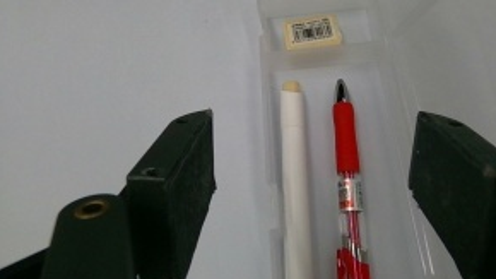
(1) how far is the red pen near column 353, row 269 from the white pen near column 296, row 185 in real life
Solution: 0.048 m
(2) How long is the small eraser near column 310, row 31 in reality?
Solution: 0.033 m
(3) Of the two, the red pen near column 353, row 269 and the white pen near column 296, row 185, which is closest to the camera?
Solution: The red pen
